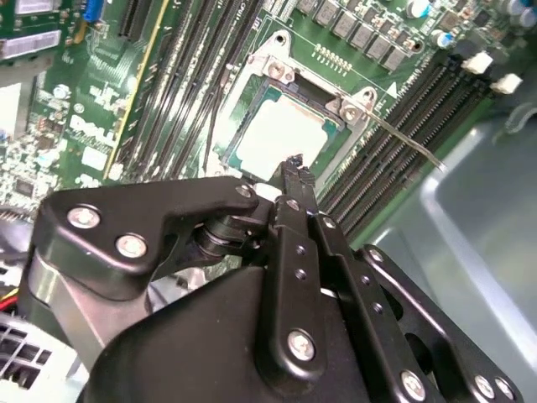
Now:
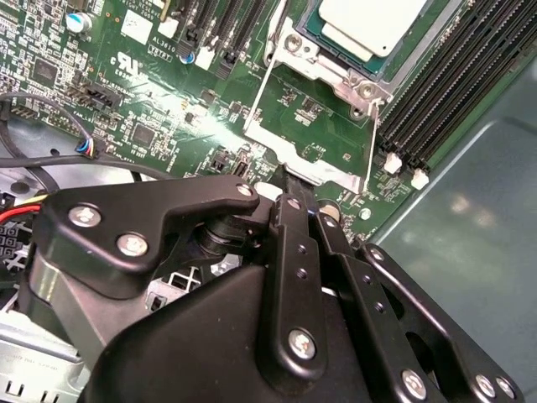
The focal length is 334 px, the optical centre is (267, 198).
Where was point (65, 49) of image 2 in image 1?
[39, 172]
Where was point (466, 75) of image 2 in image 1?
[367, 193]
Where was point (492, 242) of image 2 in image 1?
hidden
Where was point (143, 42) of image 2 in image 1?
[101, 168]
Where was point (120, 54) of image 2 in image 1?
[84, 175]
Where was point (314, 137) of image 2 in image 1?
hidden
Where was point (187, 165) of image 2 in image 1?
hidden
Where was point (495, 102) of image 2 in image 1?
[394, 211]
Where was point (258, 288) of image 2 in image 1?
on the gripper
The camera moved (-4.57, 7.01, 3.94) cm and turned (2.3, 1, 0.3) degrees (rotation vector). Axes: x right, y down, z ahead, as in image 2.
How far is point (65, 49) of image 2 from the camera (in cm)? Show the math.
In image 1: (39, 172)
Lens distortion: small
Without the rotation = (39, 172) rotated by (-2.3, -1, -0.3) degrees = (31, 186)
Disparity in y = 186 - 49 = 137 px
Pixels from centre = 186 - 198 = -12 px
Depth = (focal length · move down - pixels from centre · move ahead) / disparity = (334 · 7.01 - (-12) · 3.94) / 137 = (2341.34 - (-47.28)) / 137 = 2388.62 / 137 = 17.4 cm
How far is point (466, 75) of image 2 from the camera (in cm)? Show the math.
In image 1: (367, 193)
Lens distortion: small
Without the rotation = (367, 193) rotated by (-2.3, -1, -0.3) degrees = (361, 206)
Disparity in y = 206 - 75 = 131 px
Pixels from centre = 206 - 198 = 8 px
Depth = (focal length · move down - pixels from centre · move ahead) / disparity = (334 · 7.01 - 8 · 3.94) / 131 = (2341.34 - 31.52) / 131 = 2309.82 / 131 = 17.6 cm
